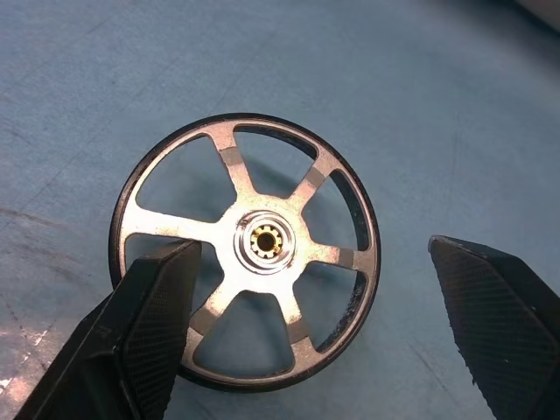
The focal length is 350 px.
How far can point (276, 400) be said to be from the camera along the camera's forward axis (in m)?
0.120

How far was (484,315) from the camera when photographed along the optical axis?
76 mm

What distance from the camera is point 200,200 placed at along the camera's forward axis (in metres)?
0.143

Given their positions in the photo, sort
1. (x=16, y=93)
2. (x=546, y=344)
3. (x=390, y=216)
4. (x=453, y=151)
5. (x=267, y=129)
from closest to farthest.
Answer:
(x=546, y=344) → (x=267, y=129) → (x=16, y=93) → (x=390, y=216) → (x=453, y=151)

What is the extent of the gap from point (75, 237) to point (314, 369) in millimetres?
95

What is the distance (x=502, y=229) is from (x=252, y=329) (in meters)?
0.163

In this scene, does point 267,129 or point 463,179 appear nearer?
point 267,129

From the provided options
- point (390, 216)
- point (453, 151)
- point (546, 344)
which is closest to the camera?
point (546, 344)

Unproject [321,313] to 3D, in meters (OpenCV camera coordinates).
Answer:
(0.018, 0.041, 0.140)

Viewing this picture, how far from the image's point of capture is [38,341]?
0.107m

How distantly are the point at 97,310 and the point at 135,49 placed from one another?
0.494ft

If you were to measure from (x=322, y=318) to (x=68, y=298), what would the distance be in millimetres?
92

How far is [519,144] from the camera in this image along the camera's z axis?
246mm

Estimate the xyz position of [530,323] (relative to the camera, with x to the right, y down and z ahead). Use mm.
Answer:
(46, 20, 63)

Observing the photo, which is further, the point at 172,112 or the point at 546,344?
the point at 172,112

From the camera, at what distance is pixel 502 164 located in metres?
0.230

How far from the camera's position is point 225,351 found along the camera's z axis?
12.1cm

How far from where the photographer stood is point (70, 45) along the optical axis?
0.160 m

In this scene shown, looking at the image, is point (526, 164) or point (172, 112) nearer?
point (172, 112)

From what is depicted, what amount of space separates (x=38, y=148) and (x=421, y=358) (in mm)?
178

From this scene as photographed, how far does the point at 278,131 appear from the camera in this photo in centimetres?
10.9

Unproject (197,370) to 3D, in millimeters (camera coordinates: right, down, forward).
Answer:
(-23, 46, 99)
